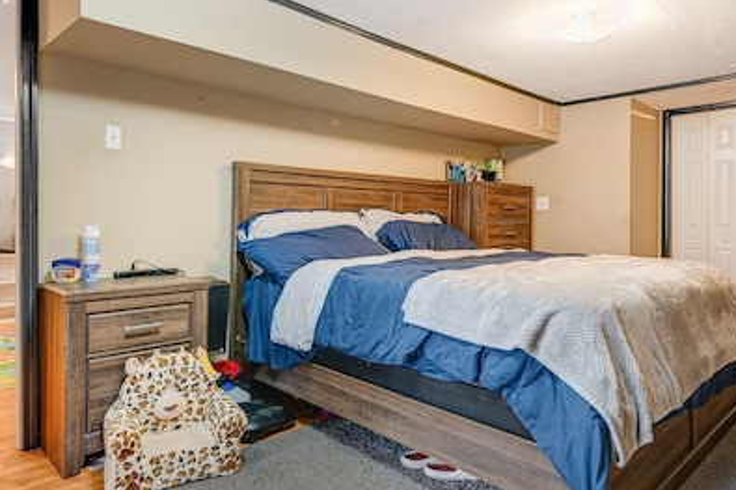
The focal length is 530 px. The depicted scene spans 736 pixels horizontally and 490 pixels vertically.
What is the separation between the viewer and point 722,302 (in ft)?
7.57

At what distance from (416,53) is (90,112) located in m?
1.91

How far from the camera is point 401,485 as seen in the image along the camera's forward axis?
2.09 metres

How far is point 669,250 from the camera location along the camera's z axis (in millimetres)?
4755

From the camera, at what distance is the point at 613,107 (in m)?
4.37

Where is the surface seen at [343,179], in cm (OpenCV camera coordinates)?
(-16, -44, 356)

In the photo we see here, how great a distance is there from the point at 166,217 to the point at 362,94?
1292 mm

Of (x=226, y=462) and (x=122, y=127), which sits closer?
(x=226, y=462)

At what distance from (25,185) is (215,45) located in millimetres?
1041

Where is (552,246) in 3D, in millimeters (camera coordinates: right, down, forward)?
(1712, 14, 4861)

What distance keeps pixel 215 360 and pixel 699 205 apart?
4213 millimetres

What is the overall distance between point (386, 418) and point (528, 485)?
64cm

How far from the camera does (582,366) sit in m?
1.49

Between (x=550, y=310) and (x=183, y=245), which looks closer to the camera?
(x=550, y=310)

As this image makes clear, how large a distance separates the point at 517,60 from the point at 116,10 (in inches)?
97.5

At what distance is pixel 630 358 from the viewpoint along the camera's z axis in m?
1.54

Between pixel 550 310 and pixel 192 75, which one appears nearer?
pixel 550 310

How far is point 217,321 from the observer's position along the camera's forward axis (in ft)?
8.95

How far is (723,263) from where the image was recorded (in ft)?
14.5

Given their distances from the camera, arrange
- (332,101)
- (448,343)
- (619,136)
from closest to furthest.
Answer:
(448,343) → (332,101) → (619,136)

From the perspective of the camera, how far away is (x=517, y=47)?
3.28 meters

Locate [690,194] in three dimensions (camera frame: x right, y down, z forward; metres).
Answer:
(2.87, -0.45, 4.61)

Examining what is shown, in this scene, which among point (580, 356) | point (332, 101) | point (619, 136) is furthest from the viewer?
point (619, 136)
